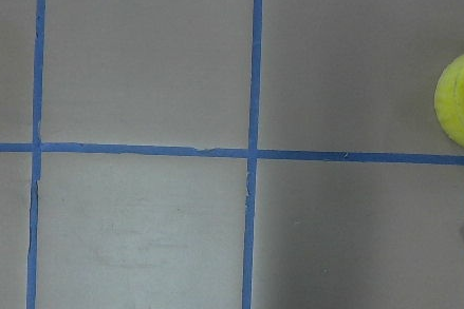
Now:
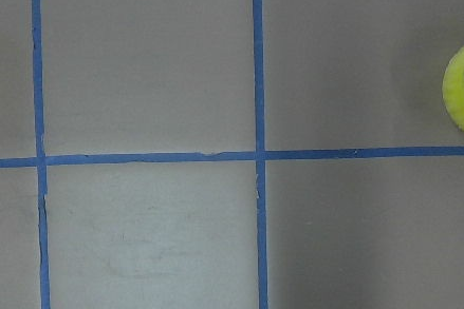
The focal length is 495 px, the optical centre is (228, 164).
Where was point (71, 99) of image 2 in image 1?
[69, 88]
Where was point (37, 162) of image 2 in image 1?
[32, 148]
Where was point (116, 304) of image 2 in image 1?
[102, 292]
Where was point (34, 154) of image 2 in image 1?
[30, 140]
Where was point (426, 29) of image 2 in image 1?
[421, 38]
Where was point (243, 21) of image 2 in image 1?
[242, 21]
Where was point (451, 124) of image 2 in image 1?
[441, 134]
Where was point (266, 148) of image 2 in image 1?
[259, 146]
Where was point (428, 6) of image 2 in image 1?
[424, 17]
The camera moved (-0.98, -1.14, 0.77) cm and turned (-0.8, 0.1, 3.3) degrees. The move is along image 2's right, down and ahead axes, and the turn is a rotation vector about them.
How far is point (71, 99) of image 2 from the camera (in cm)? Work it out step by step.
Same point in image 1: (69, 88)
Lens distortion: small
Without the rotation = (69, 88) rotated by (0.8, -0.1, -3.3) degrees = (63, 90)
Parallax in y = 90 - 99 = -9 px, too small to triangulate
Depth ≈ 52.6 cm
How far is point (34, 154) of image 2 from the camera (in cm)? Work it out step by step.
Same point in image 1: (30, 140)
Lens distortion: small
Without the rotation = (30, 140) rotated by (0.8, -0.1, -3.3) degrees = (28, 145)
Parallax in y = 145 - 154 = -9 px, too small to triangulate
Depth ≈ 53.3 cm
